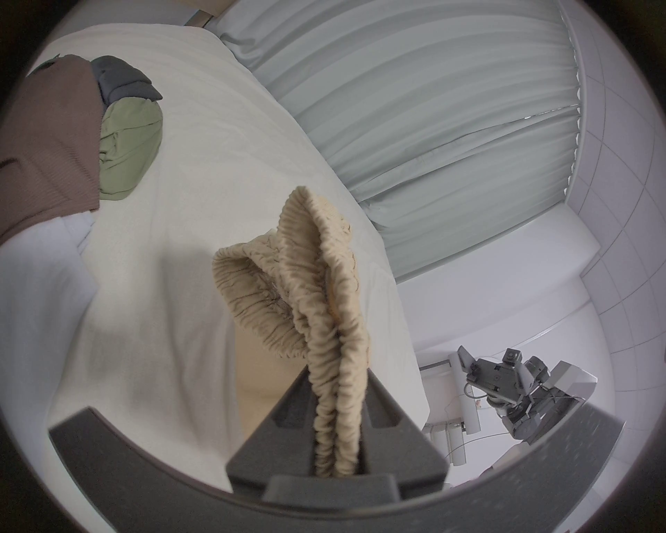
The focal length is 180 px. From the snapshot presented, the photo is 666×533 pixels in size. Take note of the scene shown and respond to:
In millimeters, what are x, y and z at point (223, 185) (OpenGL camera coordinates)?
(-175, 131, -247)

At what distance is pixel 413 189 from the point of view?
1229 mm

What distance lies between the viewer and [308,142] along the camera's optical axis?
855mm

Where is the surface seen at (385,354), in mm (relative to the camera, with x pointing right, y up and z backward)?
(168, -280, -530)

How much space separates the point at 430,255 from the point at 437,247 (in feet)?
0.414

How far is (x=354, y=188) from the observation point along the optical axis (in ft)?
4.054

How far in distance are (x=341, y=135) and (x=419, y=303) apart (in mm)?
1922

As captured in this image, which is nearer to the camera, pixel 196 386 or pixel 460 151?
pixel 196 386

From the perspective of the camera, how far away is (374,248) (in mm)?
1121

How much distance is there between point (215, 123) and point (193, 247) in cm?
29.4

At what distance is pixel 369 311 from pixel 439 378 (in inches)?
91.44

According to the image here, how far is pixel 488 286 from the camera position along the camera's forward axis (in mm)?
1644

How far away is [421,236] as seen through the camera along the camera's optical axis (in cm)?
163.8

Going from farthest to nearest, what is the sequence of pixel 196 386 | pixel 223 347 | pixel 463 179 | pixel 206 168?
pixel 463 179
pixel 206 168
pixel 223 347
pixel 196 386

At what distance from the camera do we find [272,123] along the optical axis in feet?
1.717

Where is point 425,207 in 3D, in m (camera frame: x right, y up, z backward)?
(0.771, 0.494, -1.359)

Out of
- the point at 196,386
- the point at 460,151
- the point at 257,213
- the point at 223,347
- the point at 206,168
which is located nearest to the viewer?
the point at 196,386

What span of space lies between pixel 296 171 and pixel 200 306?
1.625 ft

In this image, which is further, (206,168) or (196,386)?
(206,168)

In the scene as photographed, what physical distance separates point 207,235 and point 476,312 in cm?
241.5

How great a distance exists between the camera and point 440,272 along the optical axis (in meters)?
1.967

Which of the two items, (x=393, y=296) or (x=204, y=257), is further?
(x=393, y=296)

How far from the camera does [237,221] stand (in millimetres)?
251
